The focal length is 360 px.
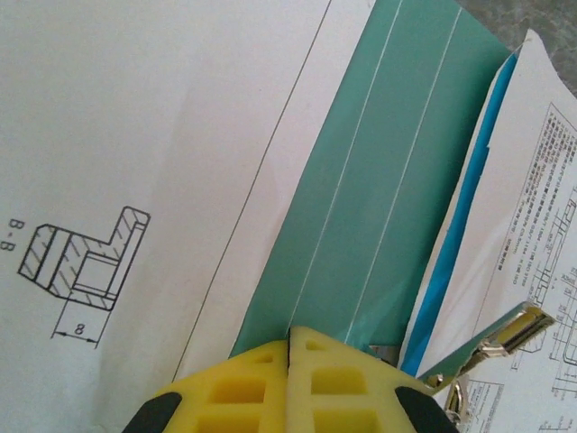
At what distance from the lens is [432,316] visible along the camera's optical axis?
0.379 feet

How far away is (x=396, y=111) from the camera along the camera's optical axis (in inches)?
4.09

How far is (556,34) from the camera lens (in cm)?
13.4

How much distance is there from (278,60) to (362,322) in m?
0.08

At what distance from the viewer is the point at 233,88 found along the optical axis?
83 millimetres

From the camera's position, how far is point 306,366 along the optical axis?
0.07 meters

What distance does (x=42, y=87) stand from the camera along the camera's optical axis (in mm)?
68

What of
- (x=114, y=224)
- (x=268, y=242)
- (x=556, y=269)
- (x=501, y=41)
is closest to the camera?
(x=114, y=224)

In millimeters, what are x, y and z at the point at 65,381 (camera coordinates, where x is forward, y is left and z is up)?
(77, 48, -36)

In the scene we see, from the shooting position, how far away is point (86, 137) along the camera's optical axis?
6.8 centimetres

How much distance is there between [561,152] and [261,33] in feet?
0.42

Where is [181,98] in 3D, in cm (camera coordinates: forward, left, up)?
(7.9, 2.3, 2.7)

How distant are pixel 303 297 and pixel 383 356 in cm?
4.3

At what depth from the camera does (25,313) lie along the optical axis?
0.236 ft

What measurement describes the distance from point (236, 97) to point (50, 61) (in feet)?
0.12

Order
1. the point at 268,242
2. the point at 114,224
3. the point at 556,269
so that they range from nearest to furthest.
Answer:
1. the point at 114,224
2. the point at 268,242
3. the point at 556,269

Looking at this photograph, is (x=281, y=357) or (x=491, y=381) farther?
(x=491, y=381)

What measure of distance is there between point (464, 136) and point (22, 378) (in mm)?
139

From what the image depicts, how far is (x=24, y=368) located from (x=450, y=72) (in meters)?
0.14

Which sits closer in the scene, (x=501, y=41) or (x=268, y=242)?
(x=268, y=242)

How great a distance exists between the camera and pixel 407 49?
0.10 meters

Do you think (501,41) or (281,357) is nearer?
(281,357)

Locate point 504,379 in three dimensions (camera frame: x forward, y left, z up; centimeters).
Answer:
(14.1, -8.9, -6.5)
